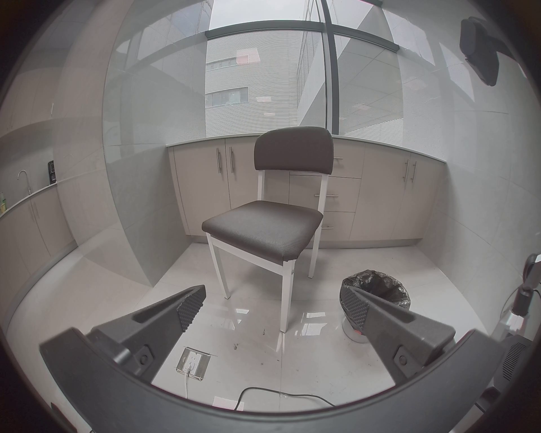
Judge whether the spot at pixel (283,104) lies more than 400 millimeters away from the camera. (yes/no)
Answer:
Yes
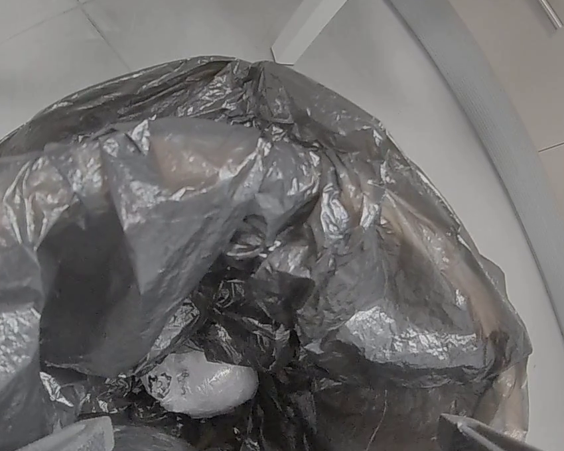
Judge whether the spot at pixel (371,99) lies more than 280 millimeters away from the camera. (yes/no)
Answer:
Yes
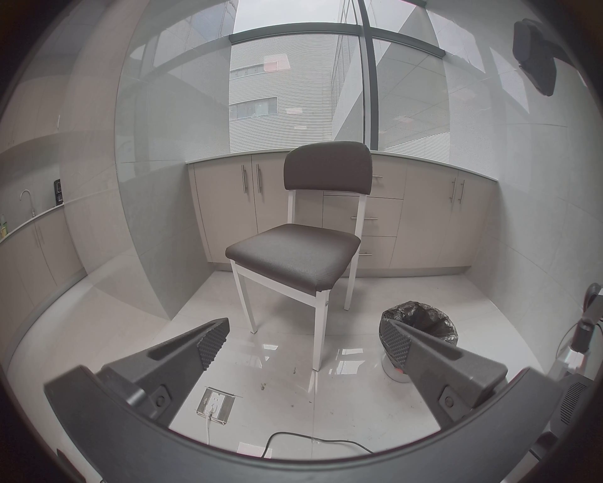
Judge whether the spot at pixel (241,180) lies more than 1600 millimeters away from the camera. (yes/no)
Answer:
No
